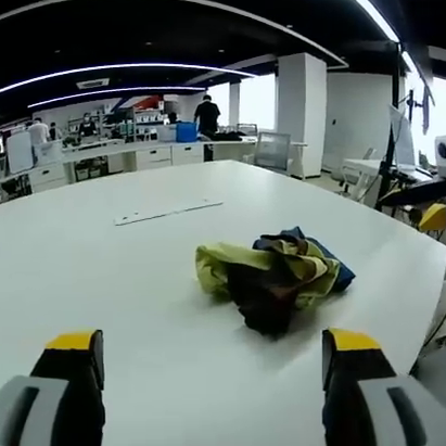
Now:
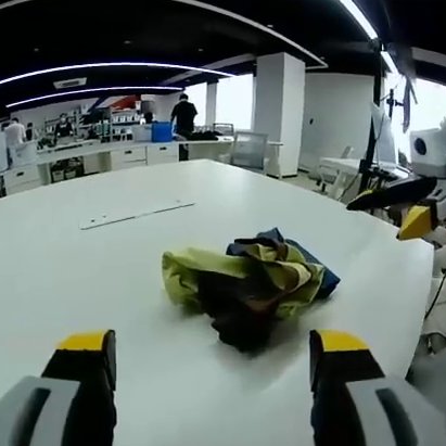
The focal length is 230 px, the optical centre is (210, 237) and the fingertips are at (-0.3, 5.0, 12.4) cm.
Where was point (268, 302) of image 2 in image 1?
[289, 289]
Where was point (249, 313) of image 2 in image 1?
[272, 301]
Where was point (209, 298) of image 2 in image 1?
[237, 289]
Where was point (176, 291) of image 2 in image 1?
[207, 281]
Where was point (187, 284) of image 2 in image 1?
[217, 275]
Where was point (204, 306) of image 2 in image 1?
[232, 295]
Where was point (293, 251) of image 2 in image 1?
[312, 247]
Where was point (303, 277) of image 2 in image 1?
[320, 269]
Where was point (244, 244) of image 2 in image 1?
[269, 240]
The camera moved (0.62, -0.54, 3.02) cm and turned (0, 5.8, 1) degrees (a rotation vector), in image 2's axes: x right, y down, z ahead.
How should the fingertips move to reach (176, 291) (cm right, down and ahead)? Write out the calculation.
Match in image 1: (207, 281)
Lens distortion: small
Corrected for the turn = (207, 281) rotated by (0, -5.8, -1) degrees = (184, 282)
Disparity in y = 282 − 291 = -9 px, too small to triangulate
Depth by eye ≈ 25.7 cm
Right of the camera ≈ -3.9 cm
Down from the camera ≈ 6.2 cm
Offset = (right, down, depth) − fingertips = (-3.9, 6.2, 25.7) − (-0.3, 5.0, 12.4) = (-3.6, 1.2, 13.3) cm
Would closing now pinch that exact spot? no
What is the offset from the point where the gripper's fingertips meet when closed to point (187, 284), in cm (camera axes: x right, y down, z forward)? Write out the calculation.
Match in image 1: (217, 275)
Lens distortion: small
Corrected for the turn = (217, 275) rotated by (0, -5.8, -1) degrees = (194, 275)
Disparity in y = 275 − 284 = -9 px, too small to triangulate
Depth by eye ≈ 26.1 cm
Right of the camera ≈ -2.6 cm
Down from the camera ≈ 5.5 cm
Offset = (right, down, depth) − fingertips = (-2.6, 5.5, 26.1) − (-0.3, 5.0, 12.4) = (-2.3, 0.5, 13.7) cm
Would closing now pinch that exact spot? no
